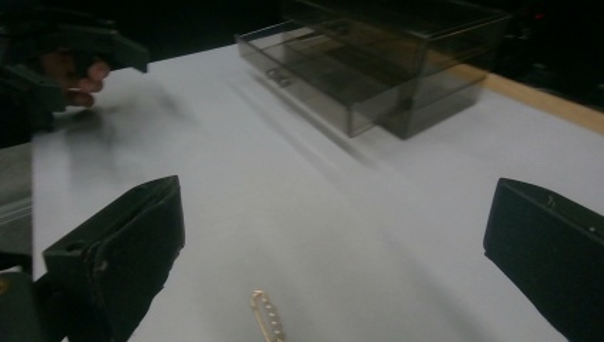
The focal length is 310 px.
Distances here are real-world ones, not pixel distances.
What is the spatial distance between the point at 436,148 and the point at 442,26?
0.163m

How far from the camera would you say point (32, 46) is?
0.270 m

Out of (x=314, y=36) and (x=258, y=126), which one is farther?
(x=314, y=36)

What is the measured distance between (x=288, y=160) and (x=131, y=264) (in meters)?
0.243

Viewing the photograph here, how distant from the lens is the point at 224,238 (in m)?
0.236

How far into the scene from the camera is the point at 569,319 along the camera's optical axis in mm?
66

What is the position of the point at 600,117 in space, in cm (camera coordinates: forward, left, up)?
(35.3, -34.3, 6.1)

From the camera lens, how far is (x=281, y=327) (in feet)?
0.615

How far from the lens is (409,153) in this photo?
12.20 inches

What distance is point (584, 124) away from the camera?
34.2 centimetres

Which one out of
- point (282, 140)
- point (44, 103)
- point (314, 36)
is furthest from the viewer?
point (314, 36)

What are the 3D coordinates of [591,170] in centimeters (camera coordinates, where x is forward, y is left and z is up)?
(28.6, -27.0, 0.0)

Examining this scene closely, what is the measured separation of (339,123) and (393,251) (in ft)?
0.393

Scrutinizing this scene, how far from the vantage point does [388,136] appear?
13.02 inches

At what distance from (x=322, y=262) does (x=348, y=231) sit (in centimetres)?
3.4

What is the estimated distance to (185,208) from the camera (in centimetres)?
25.9

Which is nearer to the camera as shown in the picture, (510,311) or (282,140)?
(510,311)

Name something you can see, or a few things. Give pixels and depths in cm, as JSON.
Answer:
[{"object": "clasp", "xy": [264, 315], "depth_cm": 19.2}]
